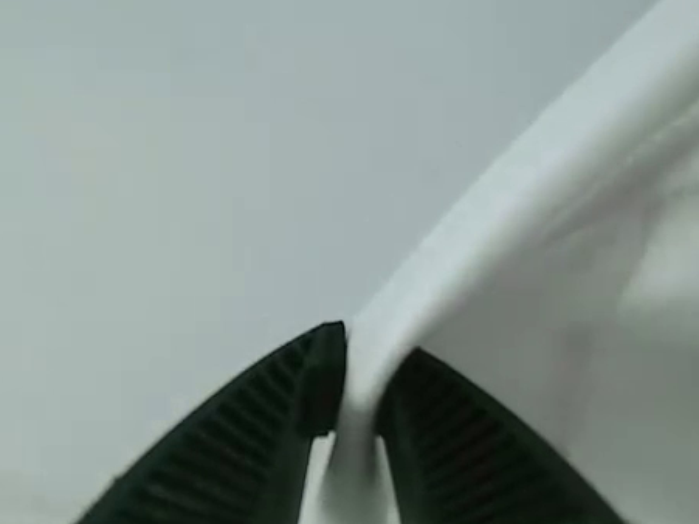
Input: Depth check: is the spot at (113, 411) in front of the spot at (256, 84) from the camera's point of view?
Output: no
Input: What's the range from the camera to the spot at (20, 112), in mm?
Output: Relative to the camera, the spot at (20, 112) sits at a depth of 396 mm.
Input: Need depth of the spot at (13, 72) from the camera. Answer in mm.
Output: From where the picture was taken, the spot at (13, 72) is about 385 mm away.
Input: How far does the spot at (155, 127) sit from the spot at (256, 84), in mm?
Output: The 3D distance between the spot at (256, 84) and the spot at (155, 127) comes to 62 mm.
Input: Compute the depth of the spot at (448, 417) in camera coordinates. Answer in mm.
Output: In camera coordinates, the spot at (448, 417) has a depth of 106 mm.
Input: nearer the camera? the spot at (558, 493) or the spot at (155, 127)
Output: Comparing the spot at (558, 493) and the spot at (155, 127), the smaller distance from the camera belongs to the spot at (558, 493).
